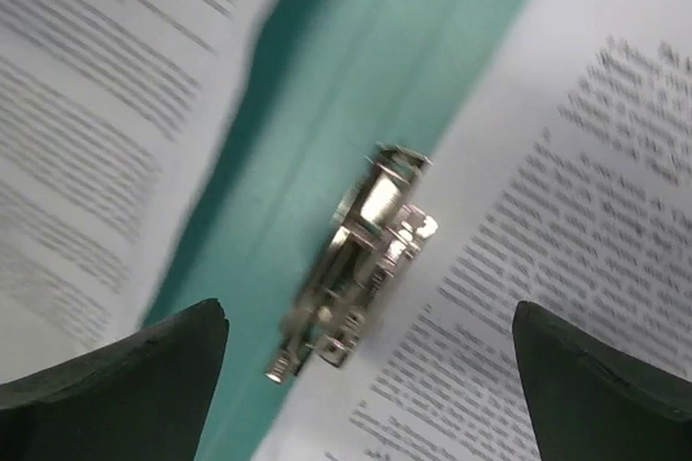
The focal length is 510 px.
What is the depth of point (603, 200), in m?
0.16
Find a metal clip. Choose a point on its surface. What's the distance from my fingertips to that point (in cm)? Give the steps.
Where the fingertips would meet: at (367, 314), depth ~ 14.9 cm
Metal clip: at (382, 231), depth ~ 17.5 cm
Ahead = object depth - fingertip depth = 17.5 - 14.9 = 2.6 cm
Right of the fingertips ~ 0.4 cm
Down from the fingertips ~ -2.5 cm
Straight-line distance = sqrt(ahead**2 + right**2 + down**2) = sqrt(2.6**2 + 0.4**2 + (-2.5)**2) = 3.6 cm
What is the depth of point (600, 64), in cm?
14.6
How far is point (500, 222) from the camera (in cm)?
16.6
